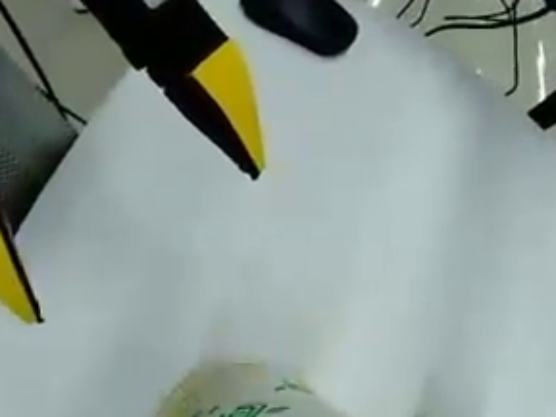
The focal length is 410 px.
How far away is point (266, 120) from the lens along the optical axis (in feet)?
0.94

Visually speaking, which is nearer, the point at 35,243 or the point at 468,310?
the point at 35,243

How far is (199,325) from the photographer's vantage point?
229 millimetres

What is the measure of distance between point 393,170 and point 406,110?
63mm

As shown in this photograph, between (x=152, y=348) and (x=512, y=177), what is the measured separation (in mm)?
342

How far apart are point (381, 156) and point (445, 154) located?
6.6 cm

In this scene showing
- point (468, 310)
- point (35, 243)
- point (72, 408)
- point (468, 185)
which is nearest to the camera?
point (72, 408)

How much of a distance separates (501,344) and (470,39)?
168.0 cm

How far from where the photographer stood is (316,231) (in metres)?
0.27

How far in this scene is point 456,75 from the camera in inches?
14.23

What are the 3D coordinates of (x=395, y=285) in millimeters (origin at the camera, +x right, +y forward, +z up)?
(83, 270, -50)

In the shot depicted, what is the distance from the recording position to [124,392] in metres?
0.20

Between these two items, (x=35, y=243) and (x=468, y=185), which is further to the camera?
(x=468, y=185)

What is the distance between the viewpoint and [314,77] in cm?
31.1

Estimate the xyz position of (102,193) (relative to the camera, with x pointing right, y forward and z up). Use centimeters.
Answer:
(-11.0, 24.2, 1.2)

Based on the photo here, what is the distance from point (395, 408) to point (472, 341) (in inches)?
3.29

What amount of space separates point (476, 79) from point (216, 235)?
0.32 metres

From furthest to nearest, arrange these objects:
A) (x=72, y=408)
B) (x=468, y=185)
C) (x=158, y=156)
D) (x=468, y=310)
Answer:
(x=468, y=185) → (x=468, y=310) → (x=158, y=156) → (x=72, y=408)

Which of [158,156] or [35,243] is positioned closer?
[35,243]

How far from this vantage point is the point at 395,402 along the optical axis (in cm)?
24.4

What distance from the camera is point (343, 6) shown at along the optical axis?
35.3 centimetres

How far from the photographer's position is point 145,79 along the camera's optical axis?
0.28 metres

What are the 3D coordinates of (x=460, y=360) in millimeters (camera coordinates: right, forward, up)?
(143, 267, -103)
